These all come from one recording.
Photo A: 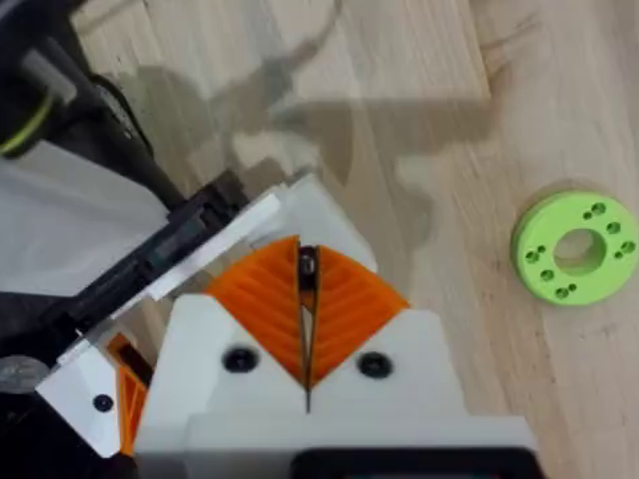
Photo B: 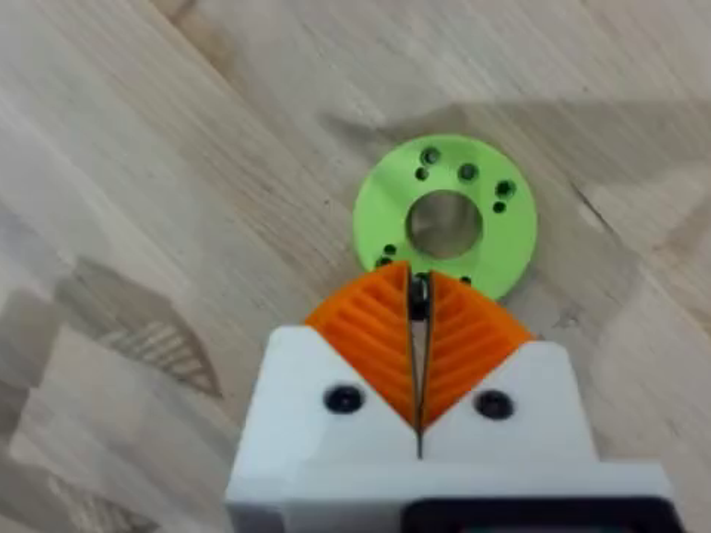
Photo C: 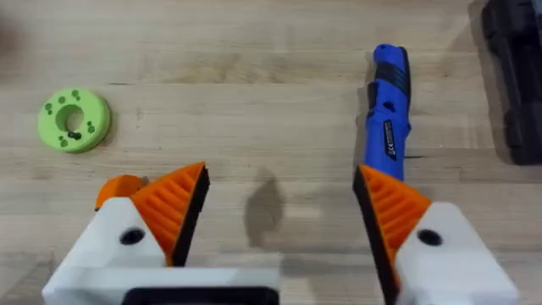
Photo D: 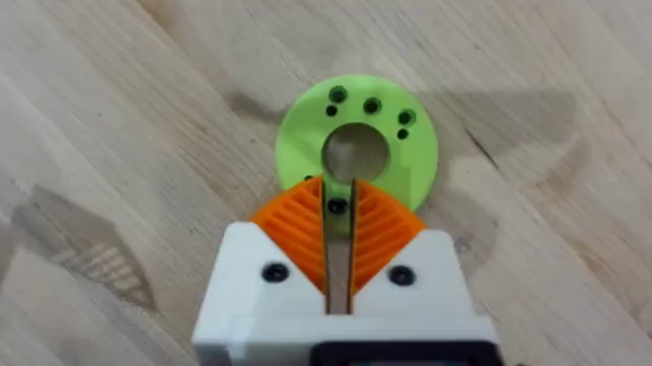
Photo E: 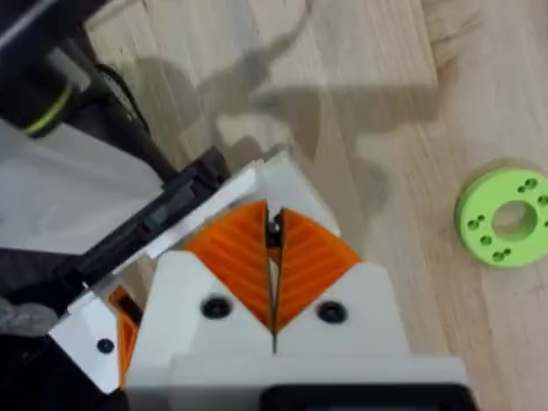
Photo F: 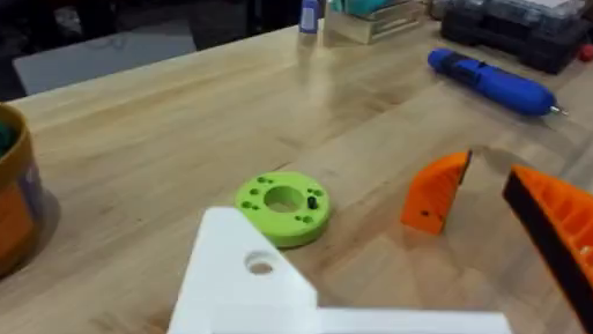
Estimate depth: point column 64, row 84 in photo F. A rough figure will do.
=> The camera is 53 inches from point column 64, row 84 in photo F.
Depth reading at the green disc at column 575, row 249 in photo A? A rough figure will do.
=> Roughly 16 inches from the viewpoint.
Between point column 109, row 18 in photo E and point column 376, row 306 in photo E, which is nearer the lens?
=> Point column 376, row 306 in photo E is nearer.
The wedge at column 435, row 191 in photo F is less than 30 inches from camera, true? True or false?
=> true
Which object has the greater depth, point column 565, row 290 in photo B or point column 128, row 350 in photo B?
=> Point column 128, row 350 in photo B lies farther out.
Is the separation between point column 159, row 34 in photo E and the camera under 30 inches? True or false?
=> true
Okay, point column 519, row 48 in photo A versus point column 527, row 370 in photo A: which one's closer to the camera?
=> Point column 519, row 48 in photo A, it seems.
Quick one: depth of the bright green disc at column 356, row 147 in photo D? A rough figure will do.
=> It's about 9 inches away.
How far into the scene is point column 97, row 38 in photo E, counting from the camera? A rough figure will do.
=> The camera is 15 inches from point column 97, row 38 in photo E.
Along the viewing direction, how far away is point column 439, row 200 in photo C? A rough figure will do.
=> Estimated at 16 inches.
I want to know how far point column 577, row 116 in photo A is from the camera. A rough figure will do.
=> It's roughly 15 inches from the lens.
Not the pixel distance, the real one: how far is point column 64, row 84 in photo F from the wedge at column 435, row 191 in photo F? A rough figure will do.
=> I'd say 52 inches.
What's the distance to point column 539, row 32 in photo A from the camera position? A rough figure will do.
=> About 14 inches.
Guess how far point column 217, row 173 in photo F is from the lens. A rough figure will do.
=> The depth is 18 inches.
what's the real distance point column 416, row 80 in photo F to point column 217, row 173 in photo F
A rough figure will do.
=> Estimated: 15 inches.
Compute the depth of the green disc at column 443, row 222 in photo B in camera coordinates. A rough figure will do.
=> That's 11 inches.
